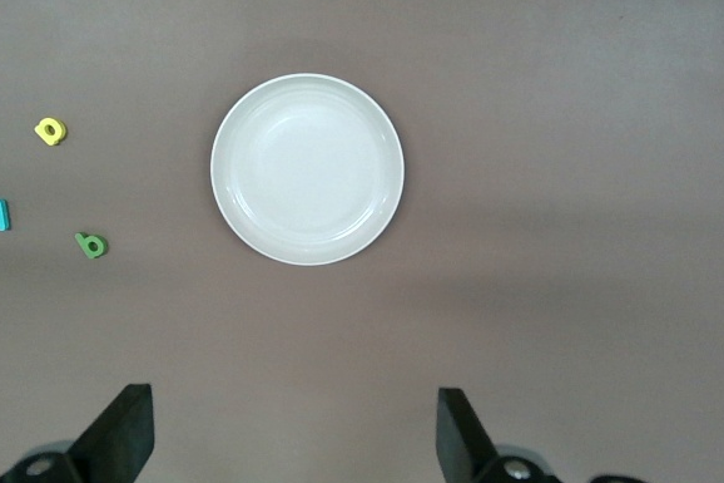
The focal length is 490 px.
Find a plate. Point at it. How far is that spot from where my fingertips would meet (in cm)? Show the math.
Where the fingertips would meet: pixel (299, 398), depth ~ 16.4 cm
Plate: pixel (307, 156), depth ~ 51.4 cm
Ahead = object depth - fingertip depth = 51.4 - 16.4 = 35.0 cm
Right of the fingertips ~ -1.4 cm
Down from the fingertips ~ -12.9 cm
Distance = sqrt(ahead**2 + right**2 + down**2) = sqrt(35.0**2 + (-1.4)**2 + (-12.9)**2) = 37.3 cm
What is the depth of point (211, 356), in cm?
57.8
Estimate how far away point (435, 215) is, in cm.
53.2
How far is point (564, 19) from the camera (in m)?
0.481
